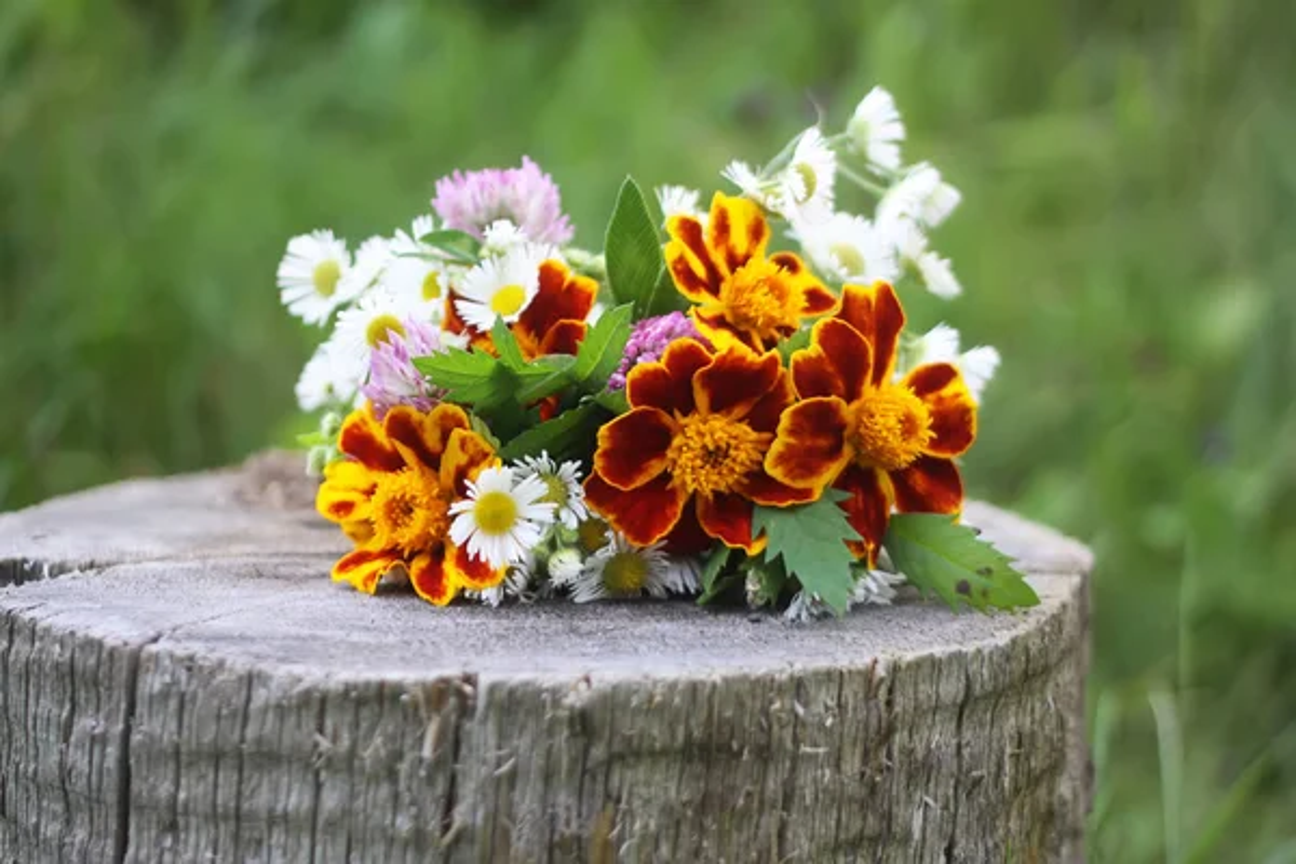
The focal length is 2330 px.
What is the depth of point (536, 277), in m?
0.503
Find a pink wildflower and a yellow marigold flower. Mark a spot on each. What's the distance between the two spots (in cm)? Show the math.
Pink wildflower: at (504, 201), depth ≈ 52.9 cm
Yellow marigold flower: at (407, 500), depth ≈ 49.8 cm
Difference in the image plane ≈ 6.9 cm
Depth difference = 52.9 - 49.8 = 3.1 cm
Straight-line distance = √(difference in the image plane² + depth difference²) = √(6.9² + 3.1²) = 7.6 cm
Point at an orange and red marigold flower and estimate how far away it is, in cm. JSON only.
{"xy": [873, 420], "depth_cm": 49.4}
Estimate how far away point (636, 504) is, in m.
0.489
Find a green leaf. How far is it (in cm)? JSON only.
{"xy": [955, 564], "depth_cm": 50.1}
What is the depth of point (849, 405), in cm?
49.8
